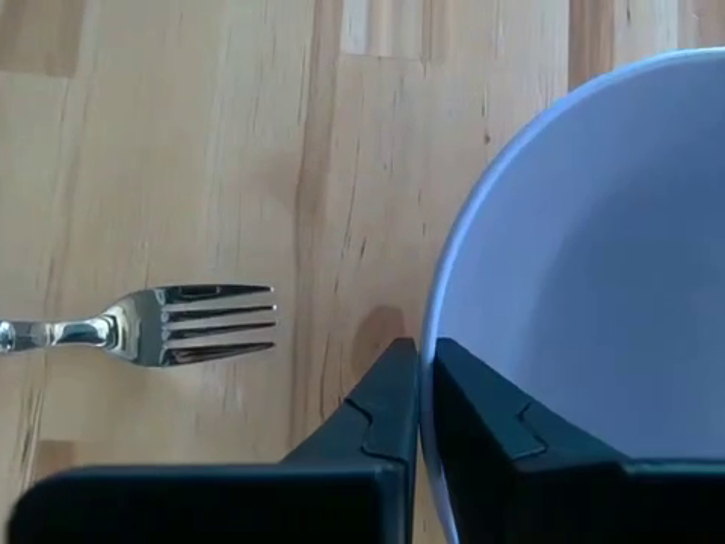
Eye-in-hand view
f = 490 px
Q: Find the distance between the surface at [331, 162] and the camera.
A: ~7.0 inches.
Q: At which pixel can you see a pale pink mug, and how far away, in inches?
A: Can't see any pale pink mug.
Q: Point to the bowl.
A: [675, 272]
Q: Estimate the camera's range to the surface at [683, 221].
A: ~5.2 inches.
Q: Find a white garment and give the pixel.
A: Can't see any white garment.
